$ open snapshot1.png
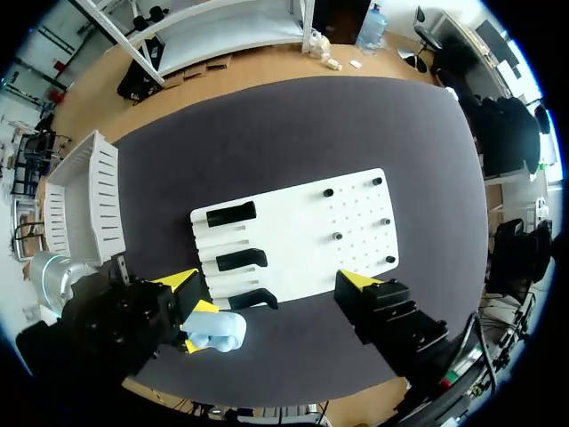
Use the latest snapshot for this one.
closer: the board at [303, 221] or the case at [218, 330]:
the case
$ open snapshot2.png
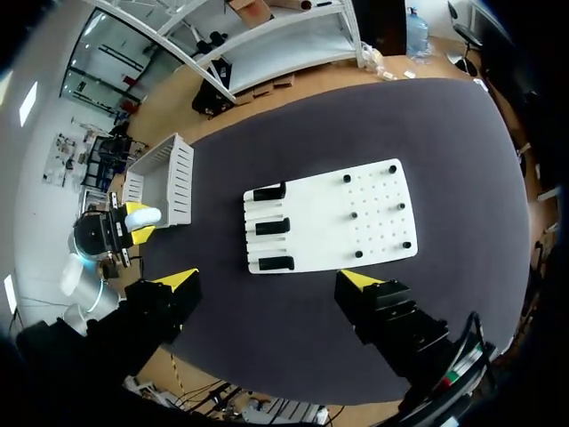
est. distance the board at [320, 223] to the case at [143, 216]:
263 millimetres
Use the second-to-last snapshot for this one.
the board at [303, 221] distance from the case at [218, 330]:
177 millimetres
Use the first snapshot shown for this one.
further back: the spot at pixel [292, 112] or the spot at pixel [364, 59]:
the spot at pixel [364, 59]
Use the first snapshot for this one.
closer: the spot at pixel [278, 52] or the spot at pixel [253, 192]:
the spot at pixel [253, 192]
